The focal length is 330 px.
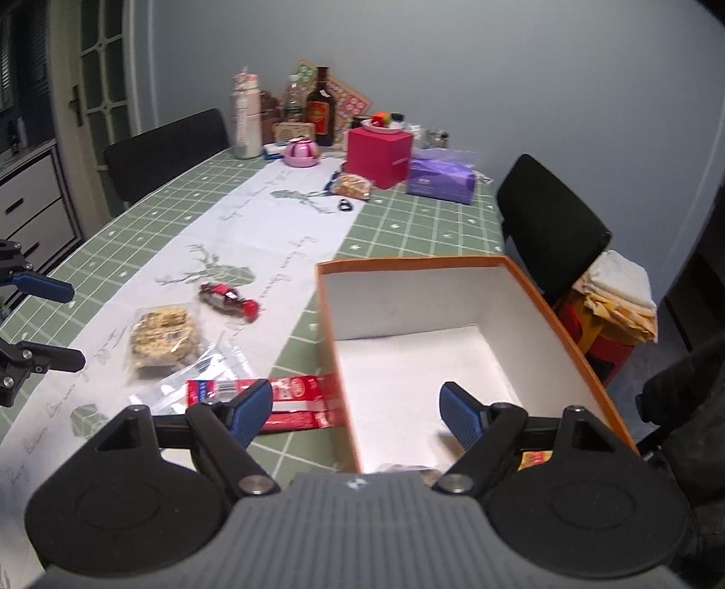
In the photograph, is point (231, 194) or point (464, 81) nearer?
point (231, 194)

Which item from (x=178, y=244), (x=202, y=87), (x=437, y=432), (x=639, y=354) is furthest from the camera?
(x=639, y=354)

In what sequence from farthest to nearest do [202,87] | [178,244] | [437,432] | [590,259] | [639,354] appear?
1. [639,354]
2. [202,87]
3. [178,244]
4. [590,259]
5. [437,432]

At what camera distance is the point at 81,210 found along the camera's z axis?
1.51 metres

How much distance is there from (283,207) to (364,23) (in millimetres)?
629

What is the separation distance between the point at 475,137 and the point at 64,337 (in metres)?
1.07

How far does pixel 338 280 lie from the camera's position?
336 mm

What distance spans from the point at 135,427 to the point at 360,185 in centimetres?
67.0

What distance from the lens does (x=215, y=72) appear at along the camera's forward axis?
0.89m

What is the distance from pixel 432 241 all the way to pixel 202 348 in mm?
418

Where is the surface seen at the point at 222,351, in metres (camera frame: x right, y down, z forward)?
(-0.145, 0.049, 0.349)

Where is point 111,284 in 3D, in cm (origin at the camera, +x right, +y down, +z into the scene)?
(-39.4, -3.4, 44.4)

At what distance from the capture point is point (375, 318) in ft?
1.26

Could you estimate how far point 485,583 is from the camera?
0.03 m

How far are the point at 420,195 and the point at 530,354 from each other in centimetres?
50.1

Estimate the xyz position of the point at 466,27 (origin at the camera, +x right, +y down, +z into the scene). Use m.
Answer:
(0.297, -0.755, 0.657)

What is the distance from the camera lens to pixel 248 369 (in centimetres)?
35.1

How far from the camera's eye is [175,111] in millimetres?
1017

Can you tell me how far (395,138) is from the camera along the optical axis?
673mm

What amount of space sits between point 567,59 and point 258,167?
3.012 feet

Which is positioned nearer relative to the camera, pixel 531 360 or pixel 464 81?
pixel 531 360

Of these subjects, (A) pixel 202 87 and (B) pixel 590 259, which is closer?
(B) pixel 590 259

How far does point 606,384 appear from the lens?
2.837ft
